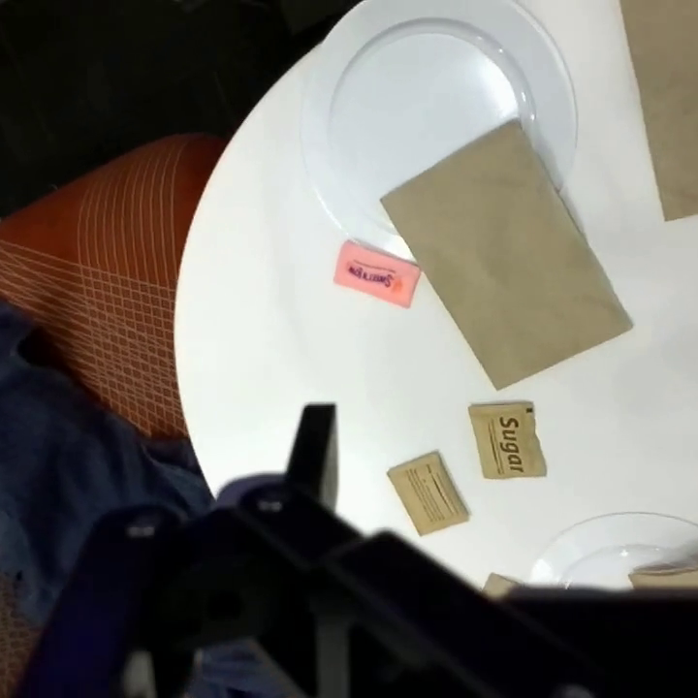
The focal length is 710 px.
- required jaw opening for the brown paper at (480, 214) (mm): 103
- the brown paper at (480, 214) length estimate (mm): 161
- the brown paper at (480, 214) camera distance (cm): 47
